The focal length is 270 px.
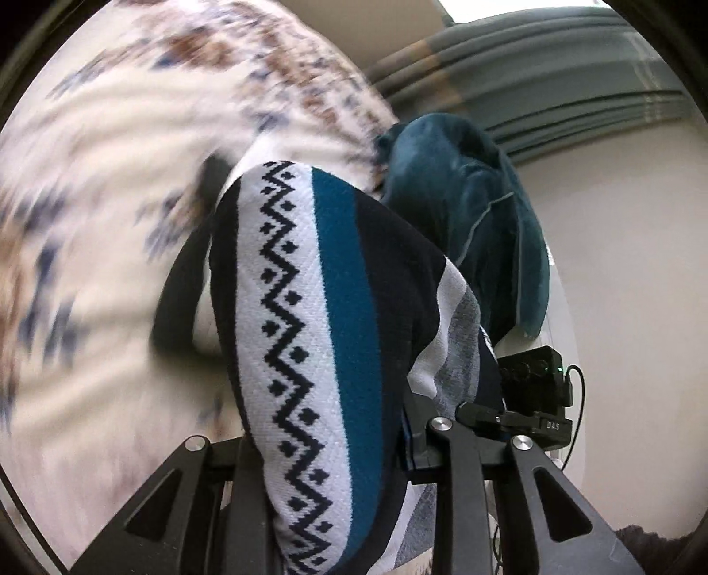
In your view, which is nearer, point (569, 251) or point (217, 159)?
point (217, 159)

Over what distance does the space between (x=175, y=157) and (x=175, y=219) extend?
0.275 feet

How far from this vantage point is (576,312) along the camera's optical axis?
2.946 feet

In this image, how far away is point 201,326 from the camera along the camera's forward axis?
204 mm

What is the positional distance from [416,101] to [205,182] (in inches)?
47.56

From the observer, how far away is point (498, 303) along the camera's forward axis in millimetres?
797

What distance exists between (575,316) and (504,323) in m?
0.447

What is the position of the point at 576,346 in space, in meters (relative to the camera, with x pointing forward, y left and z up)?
(0.859, -0.969, -0.190)

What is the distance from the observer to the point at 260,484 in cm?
5.6

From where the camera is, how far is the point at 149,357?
0.611 feet

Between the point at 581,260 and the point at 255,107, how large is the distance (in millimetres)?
1383

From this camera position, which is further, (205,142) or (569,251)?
(569,251)

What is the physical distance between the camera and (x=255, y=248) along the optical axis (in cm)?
6.4

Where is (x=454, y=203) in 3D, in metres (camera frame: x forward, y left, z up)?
(0.558, -0.232, 0.228)

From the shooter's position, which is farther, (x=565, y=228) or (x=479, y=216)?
(x=565, y=228)

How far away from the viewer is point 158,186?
213mm

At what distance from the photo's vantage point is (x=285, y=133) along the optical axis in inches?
15.52
